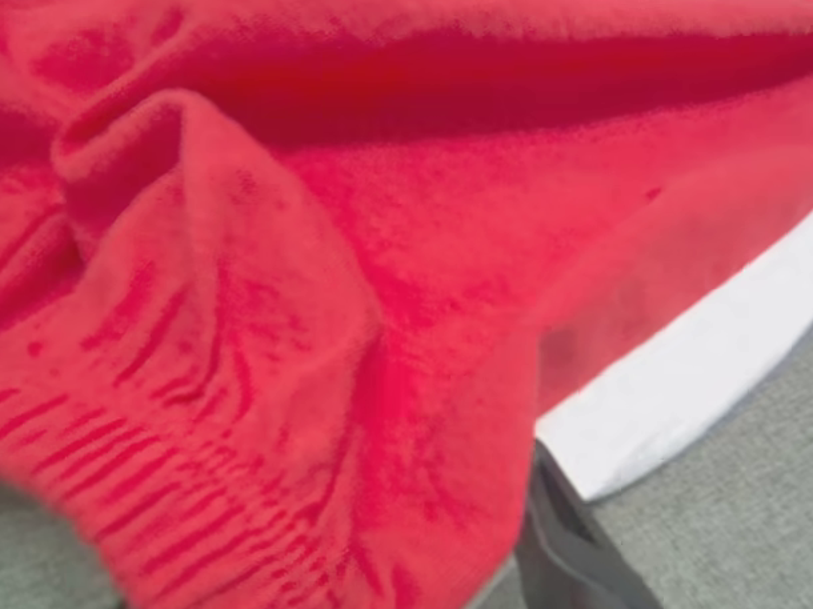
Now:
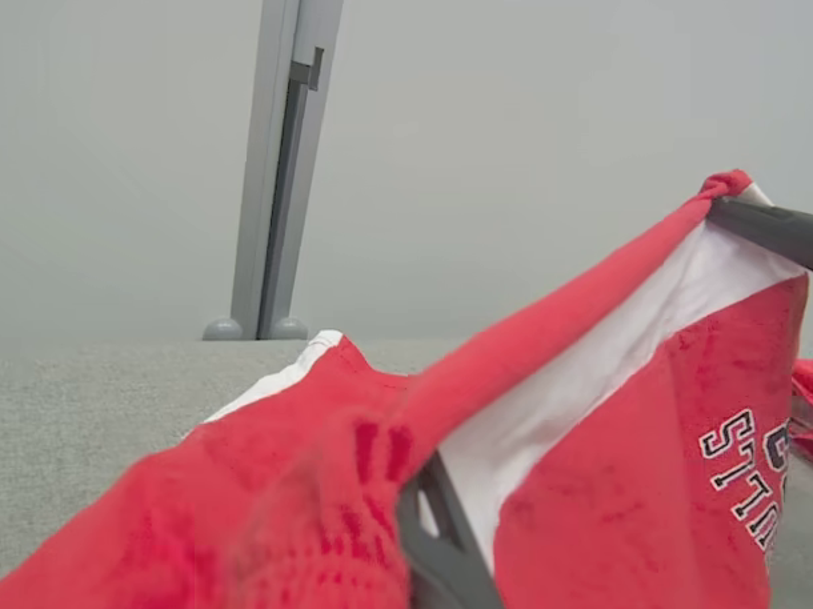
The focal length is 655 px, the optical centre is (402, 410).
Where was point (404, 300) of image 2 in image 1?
out of view
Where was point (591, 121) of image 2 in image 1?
out of view
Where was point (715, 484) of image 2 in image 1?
out of view
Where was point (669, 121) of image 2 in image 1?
out of view
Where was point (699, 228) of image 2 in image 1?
out of view
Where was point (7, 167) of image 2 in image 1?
out of view
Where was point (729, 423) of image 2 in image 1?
out of view
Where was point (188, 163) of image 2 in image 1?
out of view
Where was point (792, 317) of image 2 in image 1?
out of view
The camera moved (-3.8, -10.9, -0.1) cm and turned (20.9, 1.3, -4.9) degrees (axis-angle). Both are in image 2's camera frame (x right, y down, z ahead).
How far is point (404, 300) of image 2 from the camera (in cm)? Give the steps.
In image 1: out of view, so can't triangulate
Estimated depth ≈ 75.9 cm
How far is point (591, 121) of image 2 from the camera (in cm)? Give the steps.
In image 1: out of view, so can't triangulate
Estimated depth ≈ 72.3 cm
